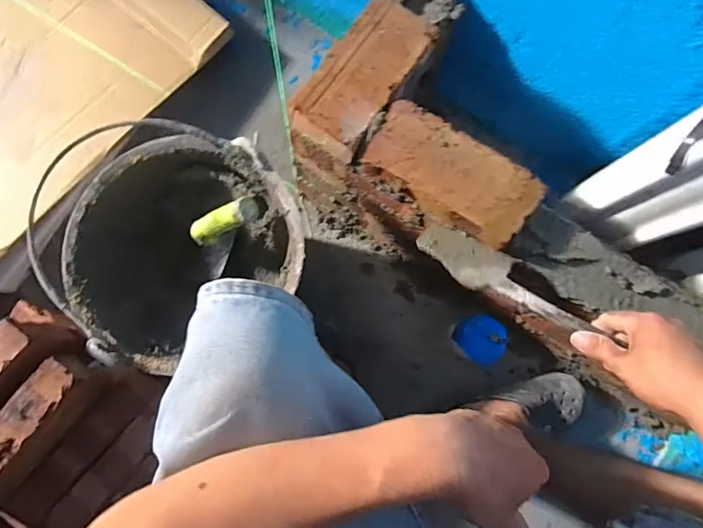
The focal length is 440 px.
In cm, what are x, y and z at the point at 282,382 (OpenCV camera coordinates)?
(-5.3, 9.0, 33.6)

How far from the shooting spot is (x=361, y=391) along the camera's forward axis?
395 mm

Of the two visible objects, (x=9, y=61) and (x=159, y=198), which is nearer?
(x=159, y=198)

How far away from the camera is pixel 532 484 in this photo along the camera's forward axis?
331 mm

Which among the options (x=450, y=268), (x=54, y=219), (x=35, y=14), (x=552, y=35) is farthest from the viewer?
(x=35, y=14)

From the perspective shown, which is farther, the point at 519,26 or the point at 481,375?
the point at 481,375

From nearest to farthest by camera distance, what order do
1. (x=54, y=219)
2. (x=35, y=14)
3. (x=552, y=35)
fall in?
(x=552, y=35) → (x=54, y=219) → (x=35, y=14)

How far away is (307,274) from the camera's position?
761mm

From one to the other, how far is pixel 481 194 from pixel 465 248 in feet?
0.230

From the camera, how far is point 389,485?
0.289 m

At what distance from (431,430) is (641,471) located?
0.377 metres

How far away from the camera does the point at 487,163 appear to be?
1.902ft

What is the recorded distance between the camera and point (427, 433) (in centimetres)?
31.0

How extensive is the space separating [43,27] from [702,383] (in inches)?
43.84

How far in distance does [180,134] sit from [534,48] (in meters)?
0.534

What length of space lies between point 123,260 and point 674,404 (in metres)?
0.653

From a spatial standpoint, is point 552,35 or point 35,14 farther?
point 35,14

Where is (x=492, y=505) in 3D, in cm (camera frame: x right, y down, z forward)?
(9.6, 16.6, 30.8)

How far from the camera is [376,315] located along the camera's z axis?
815 millimetres

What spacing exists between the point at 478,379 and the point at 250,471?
59.8 cm

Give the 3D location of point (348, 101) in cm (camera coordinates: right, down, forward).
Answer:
(-0.5, -21.2, 58.7)

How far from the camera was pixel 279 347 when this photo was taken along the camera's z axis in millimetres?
340

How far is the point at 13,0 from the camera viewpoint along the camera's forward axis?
0.815 metres
